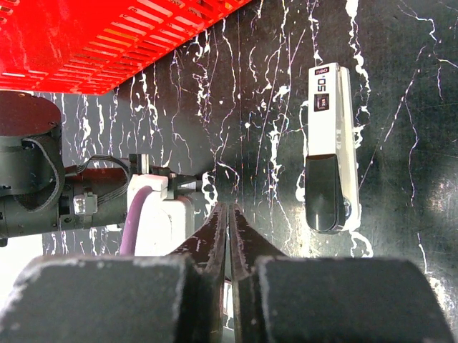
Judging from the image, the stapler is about 14.2 centimeters long.
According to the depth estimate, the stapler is 21.9 centimeters from the camera.
